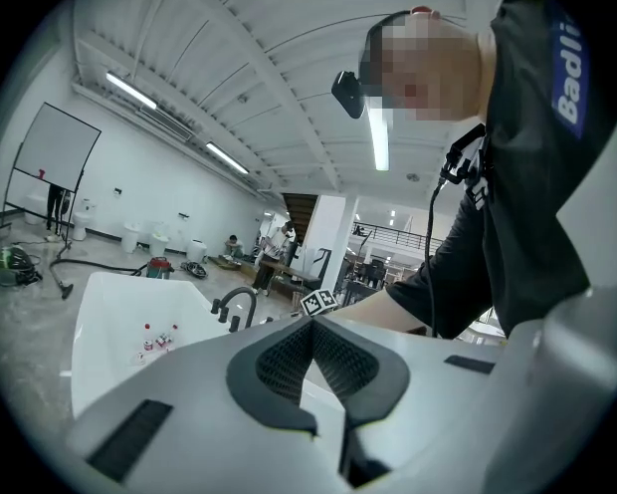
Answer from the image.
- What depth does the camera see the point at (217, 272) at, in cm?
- 348.5 cm
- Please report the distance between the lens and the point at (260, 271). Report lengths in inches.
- 120.8 in
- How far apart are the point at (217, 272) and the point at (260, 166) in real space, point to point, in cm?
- 288.3 cm
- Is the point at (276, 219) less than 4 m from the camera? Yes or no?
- no
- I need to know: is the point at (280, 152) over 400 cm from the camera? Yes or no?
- no
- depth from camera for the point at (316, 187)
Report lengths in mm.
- 3641 mm
